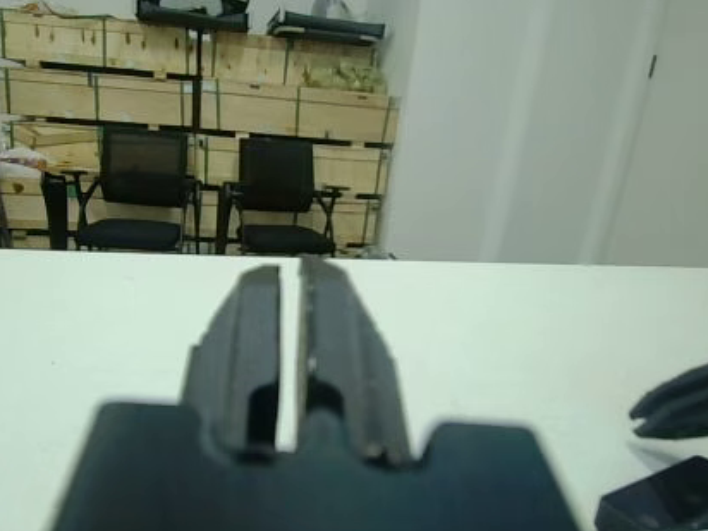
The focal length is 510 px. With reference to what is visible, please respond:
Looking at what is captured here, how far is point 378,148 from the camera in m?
2.931

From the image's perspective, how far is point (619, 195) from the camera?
2852 mm

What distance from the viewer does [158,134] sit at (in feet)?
8.357

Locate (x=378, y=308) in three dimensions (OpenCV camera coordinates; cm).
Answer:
(2.5, 4.5, 53.2)

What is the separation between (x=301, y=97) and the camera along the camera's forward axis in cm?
283.6

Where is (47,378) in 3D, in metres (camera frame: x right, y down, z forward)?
(-0.199, 0.073, 0.302)

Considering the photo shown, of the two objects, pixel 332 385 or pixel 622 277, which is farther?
pixel 622 277

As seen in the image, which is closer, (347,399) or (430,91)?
(347,399)

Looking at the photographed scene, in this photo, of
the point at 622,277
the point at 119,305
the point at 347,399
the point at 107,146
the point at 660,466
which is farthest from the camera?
the point at 107,146

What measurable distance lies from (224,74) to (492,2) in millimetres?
1362

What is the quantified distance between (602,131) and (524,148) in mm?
376

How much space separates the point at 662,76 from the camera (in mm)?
2668

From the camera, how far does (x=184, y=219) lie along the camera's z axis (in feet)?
8.842

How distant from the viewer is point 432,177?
2.843m

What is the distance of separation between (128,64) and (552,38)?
2.120 m

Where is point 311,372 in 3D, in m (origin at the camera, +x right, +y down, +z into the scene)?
(-0.006, 0.016, 0.076)

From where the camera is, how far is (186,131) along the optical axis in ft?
8.868

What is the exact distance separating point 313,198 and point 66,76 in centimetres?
144.7

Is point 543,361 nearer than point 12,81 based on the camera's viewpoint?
Yes

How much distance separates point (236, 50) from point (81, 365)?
278.2 centimetres

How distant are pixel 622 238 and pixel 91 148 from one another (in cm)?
281.0

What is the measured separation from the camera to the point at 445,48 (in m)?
2.668

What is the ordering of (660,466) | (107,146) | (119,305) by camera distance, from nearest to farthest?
(660,466) → (119,305) → (107,146)
